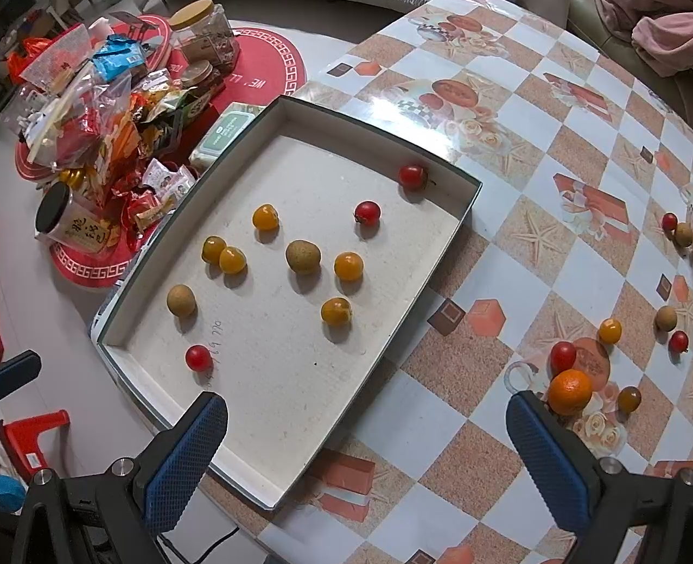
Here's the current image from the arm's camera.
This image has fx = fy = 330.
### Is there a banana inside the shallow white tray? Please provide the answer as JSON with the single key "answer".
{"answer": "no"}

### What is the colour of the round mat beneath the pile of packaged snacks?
The round mat is red.

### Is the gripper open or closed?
It is open.

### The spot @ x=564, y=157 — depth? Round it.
Depth: 27 cm.

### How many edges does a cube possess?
A cube possesses twelve edges.

